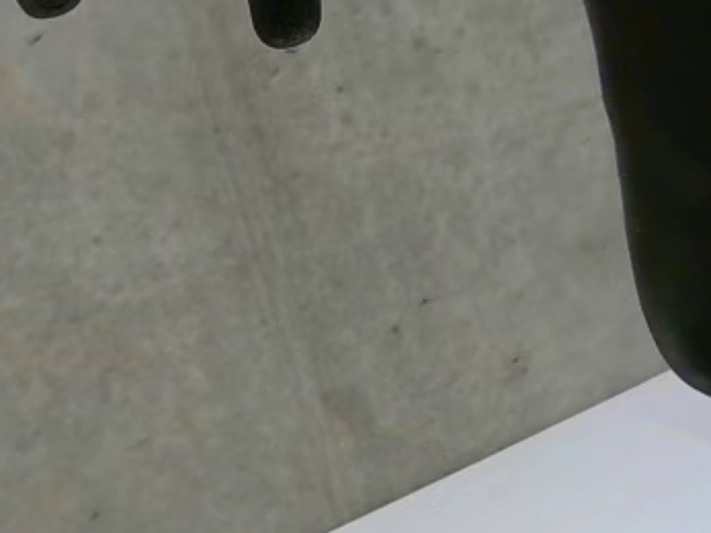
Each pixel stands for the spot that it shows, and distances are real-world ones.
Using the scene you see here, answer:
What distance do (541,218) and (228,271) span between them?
32.6cm

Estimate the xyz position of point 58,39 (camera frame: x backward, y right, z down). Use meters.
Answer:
(-0.625, -0.241, -0.184)

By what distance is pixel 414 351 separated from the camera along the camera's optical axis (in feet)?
2.54

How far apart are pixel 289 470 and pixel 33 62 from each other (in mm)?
415

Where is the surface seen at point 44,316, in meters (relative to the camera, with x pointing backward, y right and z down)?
(-0.635, -0.253, 0.041)

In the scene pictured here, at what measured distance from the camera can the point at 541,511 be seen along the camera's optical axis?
0.69 meters

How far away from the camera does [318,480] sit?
2.437 ft

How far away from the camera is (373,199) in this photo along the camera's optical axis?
0.75m

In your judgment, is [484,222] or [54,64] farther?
[484,222]

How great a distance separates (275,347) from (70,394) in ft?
0.59

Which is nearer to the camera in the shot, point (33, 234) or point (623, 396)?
point (33, 234)

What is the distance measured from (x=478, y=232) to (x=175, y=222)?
11.69 inches

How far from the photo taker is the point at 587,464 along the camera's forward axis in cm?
74.7

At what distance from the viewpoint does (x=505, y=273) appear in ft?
2.65

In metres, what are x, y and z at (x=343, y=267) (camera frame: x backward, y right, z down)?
(-0.740, -0.012, 0.000)

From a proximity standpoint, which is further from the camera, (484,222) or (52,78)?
(484,222)

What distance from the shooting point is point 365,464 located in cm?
76.0

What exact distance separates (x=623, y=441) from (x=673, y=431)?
0.04 meters

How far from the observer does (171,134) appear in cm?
66.7

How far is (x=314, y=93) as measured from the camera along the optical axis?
2.356 ft

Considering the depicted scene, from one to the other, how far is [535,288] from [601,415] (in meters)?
0.14
